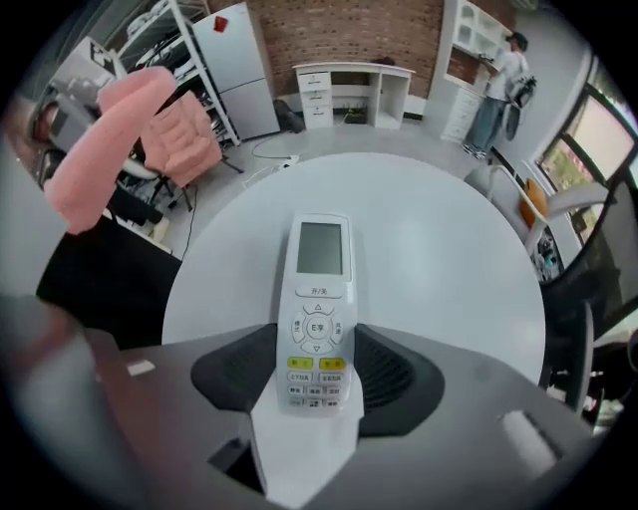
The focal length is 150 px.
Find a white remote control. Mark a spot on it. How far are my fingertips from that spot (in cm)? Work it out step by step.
Where the fingertips would meet: pixel (308, 322), depth ~ 10.7 cm
White remote control: pixel (317, 307), depth ~ 9.4 cm
Ahead = object depth - fingertip depth = 9.4 - 10.7 = -1.3 cm
Right of the fingertips ~ 0.7 cm
Down from the fingertips ~ -1.7 cm
Straight-line distance = sqrt(ahead**2 + right**2 + down**2) = sqrt((-1.3)**2 + 0.7**2 + (-1.7)**2) = 2.3 cm
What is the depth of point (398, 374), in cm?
4.8
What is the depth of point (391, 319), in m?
0.113
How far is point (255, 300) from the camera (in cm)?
13.0
